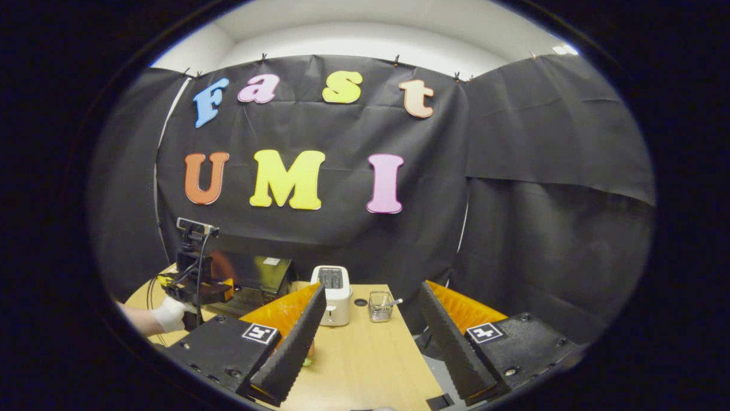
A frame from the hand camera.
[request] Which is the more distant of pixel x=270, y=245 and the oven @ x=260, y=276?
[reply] pixel x=270, y=245
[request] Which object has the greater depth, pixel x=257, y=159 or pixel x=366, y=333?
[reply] Pixel x=257, y=159 is farther.
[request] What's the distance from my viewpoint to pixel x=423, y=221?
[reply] 0.929 m, roughly.
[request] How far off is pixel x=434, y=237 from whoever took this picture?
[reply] 0.927 m, roughly.
